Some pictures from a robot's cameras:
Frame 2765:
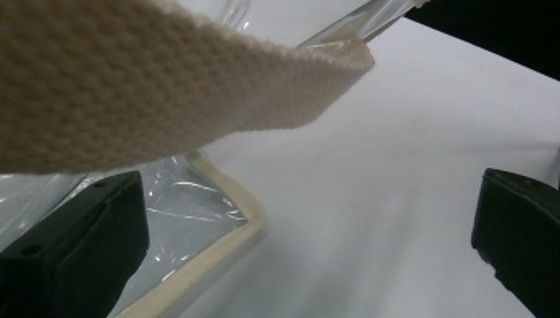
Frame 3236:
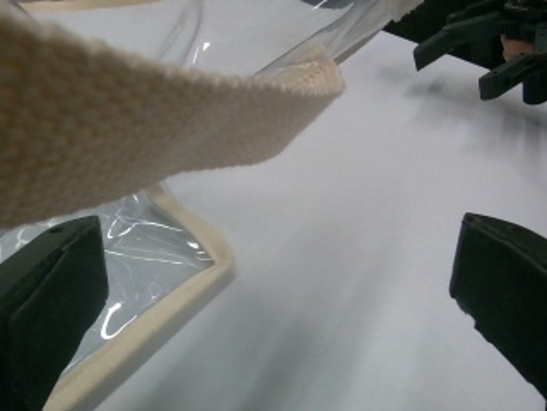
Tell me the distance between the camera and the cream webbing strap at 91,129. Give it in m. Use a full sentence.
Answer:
The picture puts the cream webbing strap at 91,129 at a depth of 0.035 meters.
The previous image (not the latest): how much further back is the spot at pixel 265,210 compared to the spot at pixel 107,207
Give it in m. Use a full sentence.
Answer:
Seen from the camera, the spot at pixel 265,210 lies further off than the spot at pixel 107,207 by about 0.132 meters.
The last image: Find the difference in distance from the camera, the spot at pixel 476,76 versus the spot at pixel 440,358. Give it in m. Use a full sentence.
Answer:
The difference in camera distance, the spot at pixel 476,76 minus the spot at pixel 440,358, is 0.332 meters.
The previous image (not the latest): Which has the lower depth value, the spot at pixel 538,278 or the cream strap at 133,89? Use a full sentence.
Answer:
In the depth comparison of the spot at pixel 538,278 and the cream strap at 133,89, the closer one is the cream strap at 133,89.
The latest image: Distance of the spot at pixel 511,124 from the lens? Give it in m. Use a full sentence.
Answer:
The camera sees the spot at pixel 511,124 at a depth of 0.421 meters.
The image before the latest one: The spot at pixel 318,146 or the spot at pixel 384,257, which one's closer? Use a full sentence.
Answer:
In the depth comparison of the spot at pixel 384,257 and the spot at pixel 318,146, the closer one is the spot at pixel 384,257.
